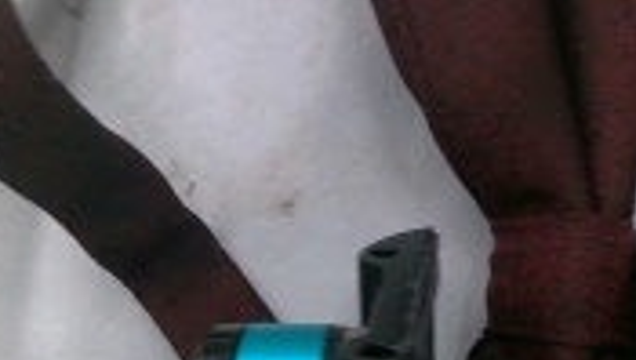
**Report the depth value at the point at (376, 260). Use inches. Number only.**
3.5

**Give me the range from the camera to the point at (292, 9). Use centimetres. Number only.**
12.6

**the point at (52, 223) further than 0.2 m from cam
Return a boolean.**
false

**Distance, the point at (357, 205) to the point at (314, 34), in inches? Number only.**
1.1

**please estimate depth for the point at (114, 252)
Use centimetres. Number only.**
11.3

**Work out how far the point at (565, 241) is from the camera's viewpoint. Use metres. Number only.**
0.087

